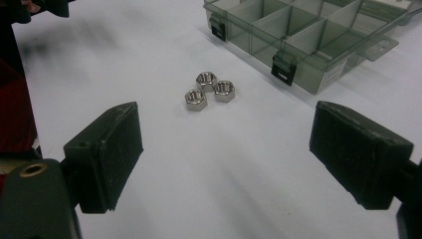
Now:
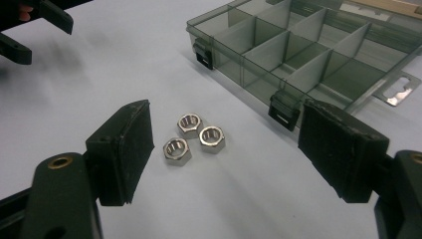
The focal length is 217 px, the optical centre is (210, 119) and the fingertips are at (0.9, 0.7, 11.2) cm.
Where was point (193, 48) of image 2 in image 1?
[209, 22]
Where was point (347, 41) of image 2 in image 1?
[341, 13]
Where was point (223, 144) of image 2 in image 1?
[233, 95]
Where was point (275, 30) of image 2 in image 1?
[280, 6]
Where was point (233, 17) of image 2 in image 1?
out of view
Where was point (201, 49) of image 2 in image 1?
[216, 22]
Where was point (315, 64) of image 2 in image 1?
[311, 30]
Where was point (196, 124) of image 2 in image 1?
[211, 80]
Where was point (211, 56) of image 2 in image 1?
[224, 28]
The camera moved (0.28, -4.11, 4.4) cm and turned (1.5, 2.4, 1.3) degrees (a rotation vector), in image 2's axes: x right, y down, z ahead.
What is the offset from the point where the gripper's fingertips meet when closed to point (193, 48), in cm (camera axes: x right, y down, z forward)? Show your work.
Match in image 1: (209, 22)
Lens distortion: small
Corrected for the turn = (209, 22) rotated by (-1.5, -2.4, -1.3) degrees = (198, 29)
Disparity in y = 29 − 48 = -19 px
Pixels from centre = 29 − 119 = -90 px
Depth = (focal length × move down − pixels from centre × move ahead) ÷ disparity = (217 × (-4.11) − (-90) × 4.4) ÷ (-19) = (-891.87 − (-396)) ÷ (-19) = -495.87 ÷ (-19) = 26.1 cm
Right of the camera = (x − centre x) × depth ÷ focal length = (193 − 210) × 26.1 ÷ 217 = -2.0 cm
Down from the camera = (y − centre y) × depth ÷ focal length = (48 − 119) × 26.1 ÷ 217 = -8.5 cm
Offset = (right, down, depth) − fingertips = (-2.0, -8.5, 26.1) − (0.9, 0.7, 11.2) = (-2.9, -9.2, 14.9) cm
Is that point where the fingertips would close? no
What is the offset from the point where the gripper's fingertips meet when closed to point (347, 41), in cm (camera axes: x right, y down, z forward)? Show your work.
Match in image 1: (341, 13)
Lens distortion: small
Corrected for the turn = (341, 13) rotated by (-1.5, -2.4, -1.3) degrees = (325, 20)
Disparity in x = 325 − 347 = -22 px
Pixels from centre = 325 − 210 = 115 px
Depth = (focal length × move right − pixels from centre × move ahead) ÷ disparity = (217 × 0.28 − 115 × 4.4) ÷ (-22) = (60.76 − 506) ÷ (-22) = -445.24 ÷ (-22) = 20.2 cm
Right of the camera ≈ 12.9 cm
Down from the camera ≈ -7.3 cm
Offset = (right, down, depth) − fingertips = (12.9, -7.3, 20.2) − (0.9, 0.7, 11.2) = (12.0, -8.0, 9.0) cm
Is that point where the fingertips would close? no
